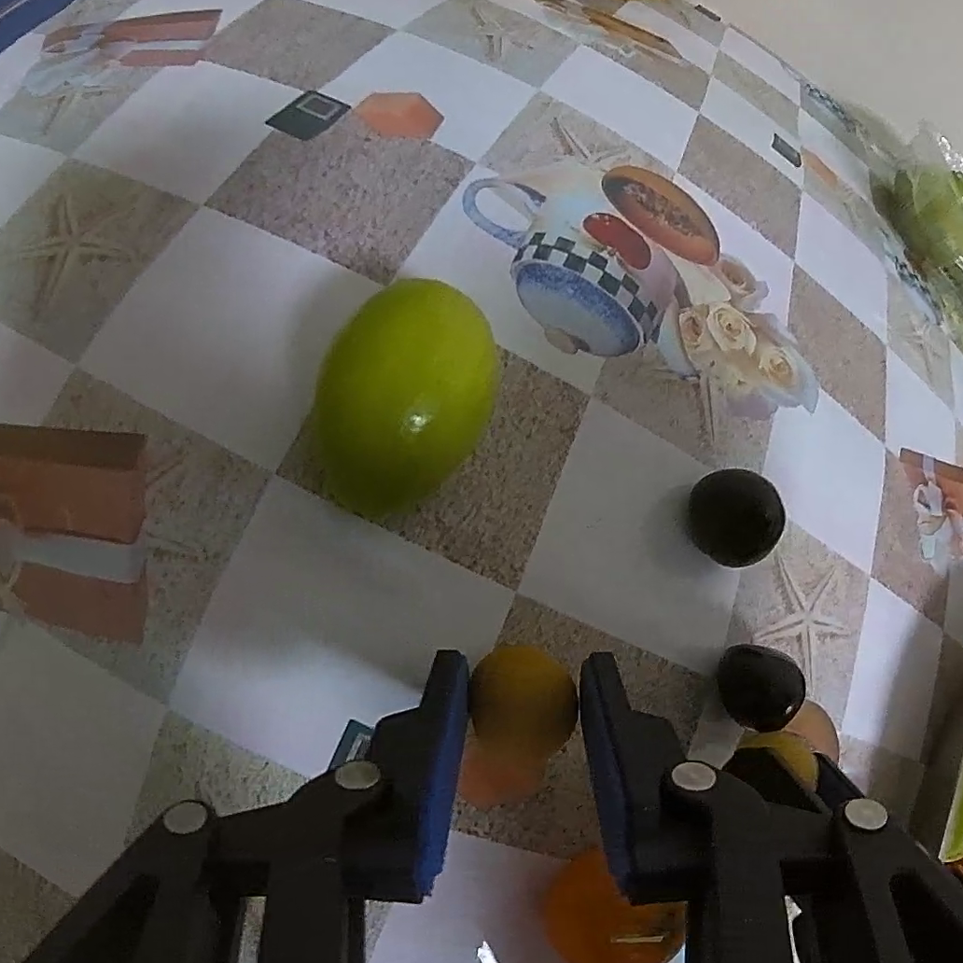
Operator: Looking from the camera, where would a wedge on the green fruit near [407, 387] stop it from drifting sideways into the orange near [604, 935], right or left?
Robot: right
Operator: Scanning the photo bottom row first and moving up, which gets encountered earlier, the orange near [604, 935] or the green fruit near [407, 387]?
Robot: the orange
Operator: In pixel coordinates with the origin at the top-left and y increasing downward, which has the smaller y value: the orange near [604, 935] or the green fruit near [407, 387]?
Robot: the green fruit
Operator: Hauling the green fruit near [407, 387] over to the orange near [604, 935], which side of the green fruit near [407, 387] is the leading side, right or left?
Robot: right
